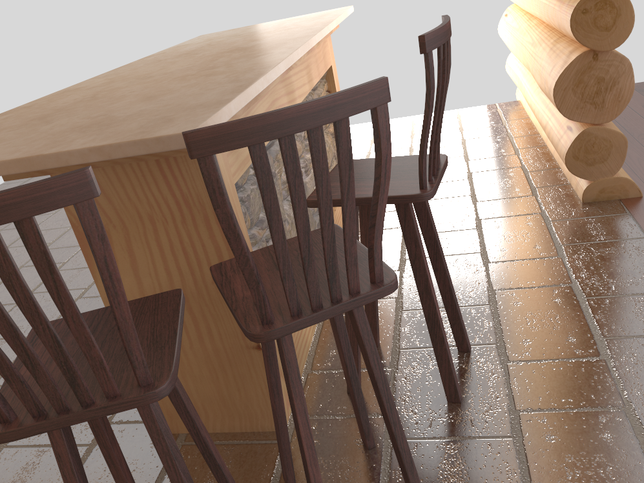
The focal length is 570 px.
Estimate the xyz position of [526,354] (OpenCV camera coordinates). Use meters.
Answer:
(0.82, 0.45, 2.30)

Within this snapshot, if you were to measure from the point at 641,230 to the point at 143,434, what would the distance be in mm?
2628

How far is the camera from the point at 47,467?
88.3 inches

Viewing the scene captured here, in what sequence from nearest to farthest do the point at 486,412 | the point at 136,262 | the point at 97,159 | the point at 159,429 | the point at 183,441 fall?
1. the point at 159,429
2. the point at 97,159
3. the point at 136,262
4. the point at 486,412
5. the point at 183,441

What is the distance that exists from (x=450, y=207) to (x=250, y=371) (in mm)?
2093

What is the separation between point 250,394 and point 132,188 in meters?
0.86

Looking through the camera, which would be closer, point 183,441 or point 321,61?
point 183,441

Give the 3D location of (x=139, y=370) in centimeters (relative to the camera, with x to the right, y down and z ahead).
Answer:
(-36, 25, 113)

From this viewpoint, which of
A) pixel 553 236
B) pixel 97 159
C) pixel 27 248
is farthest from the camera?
pixel 553 236

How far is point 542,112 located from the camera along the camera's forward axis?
401 centimetres

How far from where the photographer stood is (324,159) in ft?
3.59

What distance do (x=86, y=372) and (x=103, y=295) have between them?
834mm

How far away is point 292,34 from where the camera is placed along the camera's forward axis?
298 centimetres

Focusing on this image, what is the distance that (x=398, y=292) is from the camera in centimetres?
290

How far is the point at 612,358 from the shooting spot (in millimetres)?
2189

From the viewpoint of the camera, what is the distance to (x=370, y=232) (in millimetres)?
1270

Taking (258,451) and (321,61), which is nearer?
(258,451)

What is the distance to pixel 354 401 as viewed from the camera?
6.13 feet

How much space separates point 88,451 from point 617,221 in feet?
9.32

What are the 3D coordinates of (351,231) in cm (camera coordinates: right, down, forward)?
(6, -2, 122)

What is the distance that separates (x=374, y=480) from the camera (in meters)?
1.89

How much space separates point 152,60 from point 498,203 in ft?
7.37

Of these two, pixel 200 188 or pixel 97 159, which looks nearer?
pixel 97 159
